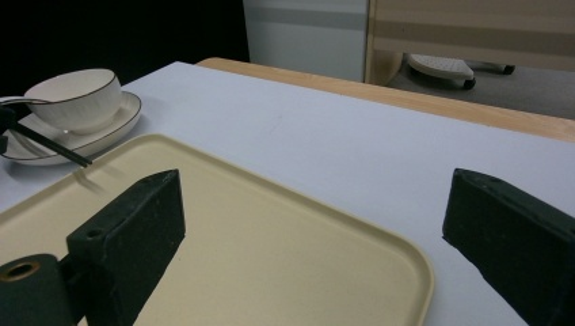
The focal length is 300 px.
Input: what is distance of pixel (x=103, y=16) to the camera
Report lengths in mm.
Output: Its depth is about 1118 mm.
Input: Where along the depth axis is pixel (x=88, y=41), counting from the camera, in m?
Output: Looks like 1.110 m.
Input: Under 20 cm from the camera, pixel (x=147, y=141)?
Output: No.
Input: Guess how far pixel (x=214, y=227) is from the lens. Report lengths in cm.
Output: The depth is 27.0 cm.
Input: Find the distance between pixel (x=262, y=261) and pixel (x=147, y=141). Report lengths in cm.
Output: Best guess: 24.8 cm.
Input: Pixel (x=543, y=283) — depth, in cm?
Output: It's roughly 6.5 cm from the lens.
